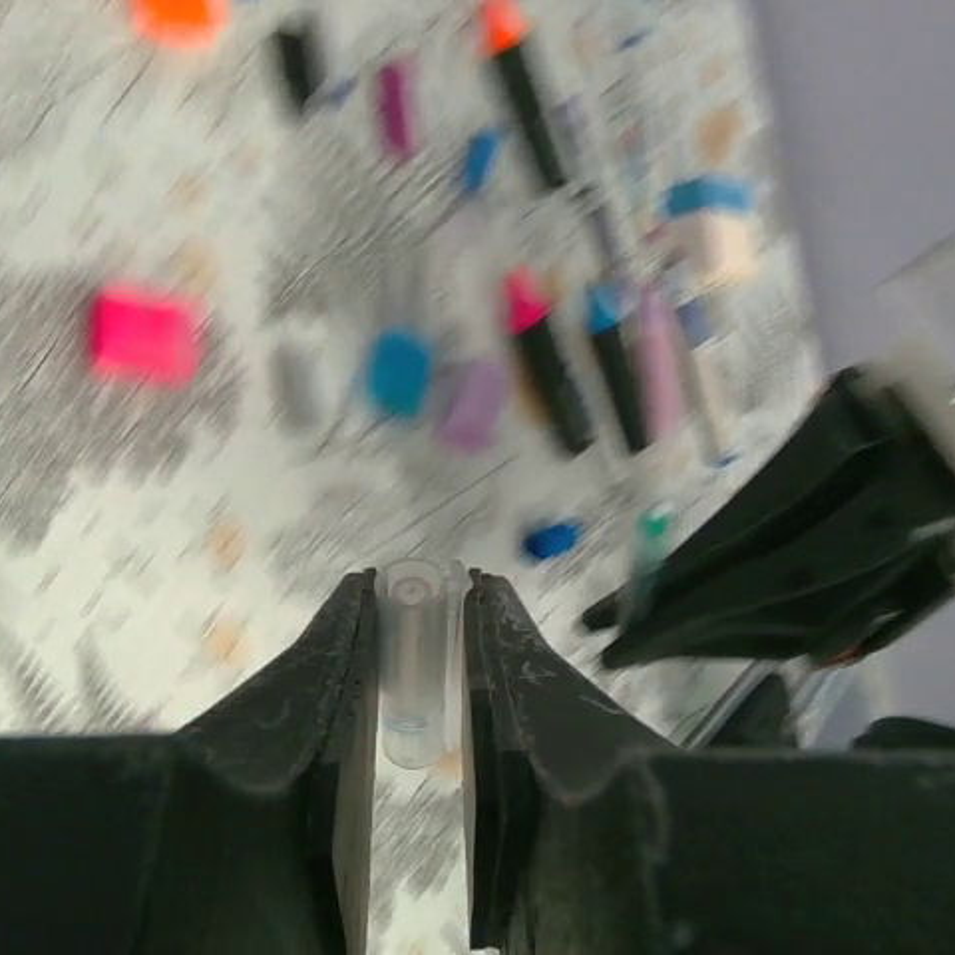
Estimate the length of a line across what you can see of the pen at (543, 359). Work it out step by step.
Actual size: about 9.8 cm
Opposite edges: (511, 272), (580, 455)
Size in pixels = sqrt((580 - 511)^2 + (455 - 272)^2) = 196 px
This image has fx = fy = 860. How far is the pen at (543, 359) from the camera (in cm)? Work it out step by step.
Distance = focal length * actual size / size in pixels = 860 * 9.8 / 196 = 43.0 cm
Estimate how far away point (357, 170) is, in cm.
35.7
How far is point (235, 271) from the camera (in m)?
0.311
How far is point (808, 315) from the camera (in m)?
0.700
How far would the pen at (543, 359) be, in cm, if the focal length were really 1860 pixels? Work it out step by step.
Distance = focal length * actual size / size in pixels = 1860 * 9.8 / 196 = 93.0 cm
